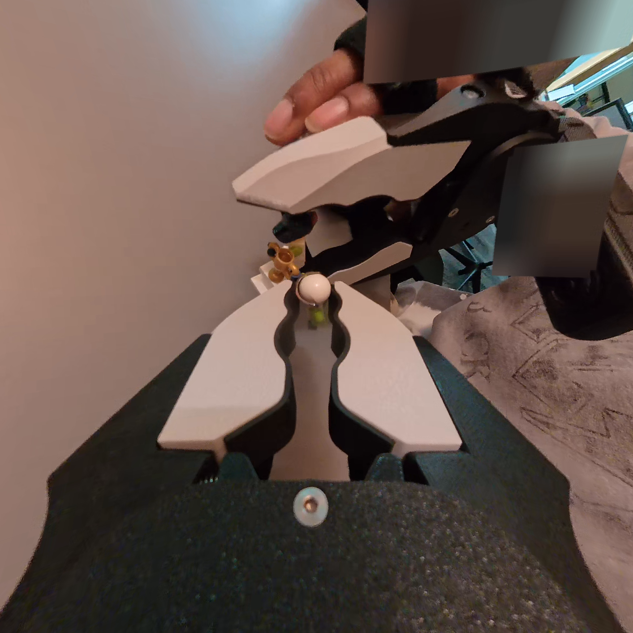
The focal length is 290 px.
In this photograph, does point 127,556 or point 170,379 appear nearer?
point 127,556

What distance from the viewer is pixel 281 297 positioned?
0.11 m

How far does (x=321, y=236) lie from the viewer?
0.18 meters

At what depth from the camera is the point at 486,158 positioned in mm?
121

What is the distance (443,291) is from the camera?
0.41 metres

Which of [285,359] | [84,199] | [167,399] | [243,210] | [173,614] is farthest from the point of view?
[243,210]

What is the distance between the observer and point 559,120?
0.12 metres

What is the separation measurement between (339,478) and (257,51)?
0.38 metres

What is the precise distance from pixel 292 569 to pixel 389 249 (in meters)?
0.15

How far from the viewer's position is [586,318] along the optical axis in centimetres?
12.4

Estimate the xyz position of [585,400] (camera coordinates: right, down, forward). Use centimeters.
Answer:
(19.2, 5.9, 21.1)

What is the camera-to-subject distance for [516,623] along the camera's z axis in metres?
0.04

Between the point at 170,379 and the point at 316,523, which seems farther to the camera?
the point at 170,379

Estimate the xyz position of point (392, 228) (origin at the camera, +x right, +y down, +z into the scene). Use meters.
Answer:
(0.043, -0.050, 0.162)

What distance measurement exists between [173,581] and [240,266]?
0.18m

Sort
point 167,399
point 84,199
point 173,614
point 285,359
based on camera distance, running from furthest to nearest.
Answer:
point 84,199
point 285,359
point 167,399
point 173,614

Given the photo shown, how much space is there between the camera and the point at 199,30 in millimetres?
226

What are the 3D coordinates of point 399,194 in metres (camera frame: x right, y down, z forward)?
(0.035, -0.053, 0.123)

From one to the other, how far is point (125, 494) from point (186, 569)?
20mm

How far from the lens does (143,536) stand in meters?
0.05

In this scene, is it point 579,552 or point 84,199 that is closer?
point 579,552

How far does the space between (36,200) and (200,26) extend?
20.3cm

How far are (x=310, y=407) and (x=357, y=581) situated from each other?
18.4cm
